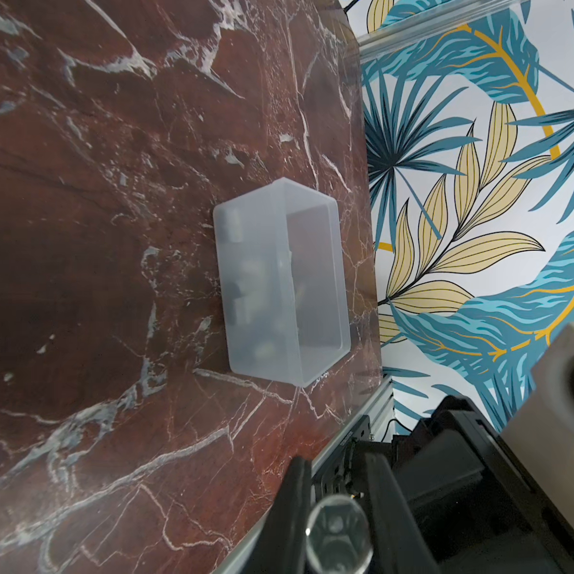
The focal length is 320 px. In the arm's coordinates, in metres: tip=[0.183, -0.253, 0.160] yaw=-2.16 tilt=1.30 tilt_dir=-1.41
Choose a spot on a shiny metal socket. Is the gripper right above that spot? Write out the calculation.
Shiny metal socket: at (337, 535)
Spot straight below the gripper: (31, 435)
Offset right in the picture ≈ -0.028 m, after correcting for the viewing angle (in raw pixels, the point is right of the landing spot)
Offset up in the picture ≈ -0.004 m
Picture right, in the arm's axes = (cos(yaw), sin(yaw)) = (cos(-2.16), sin(-2.16)) = (-0.556, -0.831)
Picture up, in the arm's axes = (-sin(yaw), cos(yaw)) = (0.831, -0.556)
Move = offset right * picture right + offset up * picture up = -0.028 * (-0.556, -0.831) + (-0.004) * (0.831, -0.556) = (0.012, 0.025) m
Goal = tip + move = (0.183, -0.253) + (0.012, 0.025) = (0.195, -0.228) m
Length of the move = sqrt(0.012^2 + 0.025^2) = 0.028 m
Lined up (within 0.02 m)? 0.028 >= 0.02, so no
